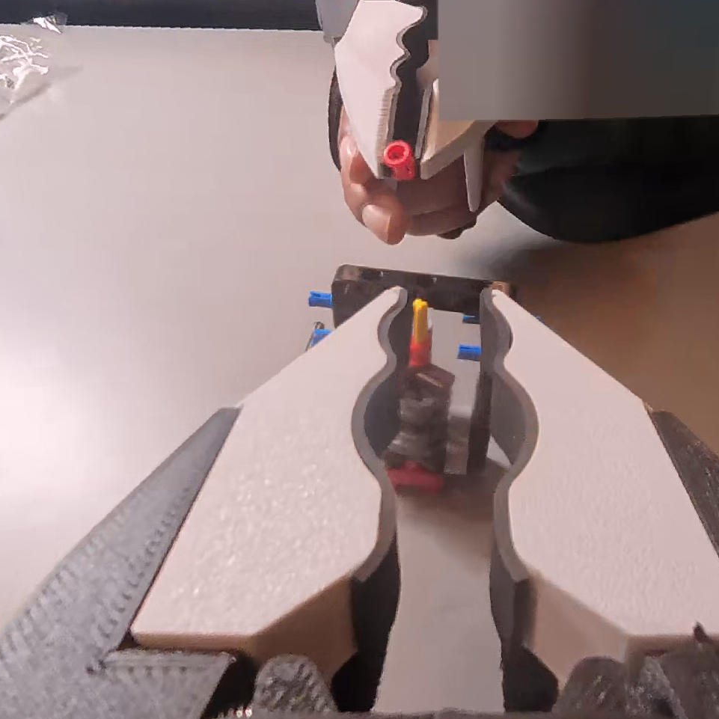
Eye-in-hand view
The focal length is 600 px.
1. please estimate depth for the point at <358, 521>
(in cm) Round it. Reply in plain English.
The range from the camera to the point at <358, 521> is 8 centimeters.
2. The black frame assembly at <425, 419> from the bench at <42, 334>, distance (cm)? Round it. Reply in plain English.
From the black frame assembly at <425, 419> to the bench at <42, 334> it is 20 centimeters.
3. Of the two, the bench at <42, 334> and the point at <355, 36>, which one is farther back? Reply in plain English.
Between the bench at <42, 334> and the point at <355, 36>, the object deeper in the scene is the bench at <42, 334>.
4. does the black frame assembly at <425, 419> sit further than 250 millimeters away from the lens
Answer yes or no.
no
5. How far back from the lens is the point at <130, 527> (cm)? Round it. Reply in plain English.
The range from the camera to the point at <130, 527> is 8 centimeters.
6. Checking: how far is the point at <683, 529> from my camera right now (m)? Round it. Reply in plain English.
The estimated depth of the point at <683, 529> from the camera is 0.07 meters.
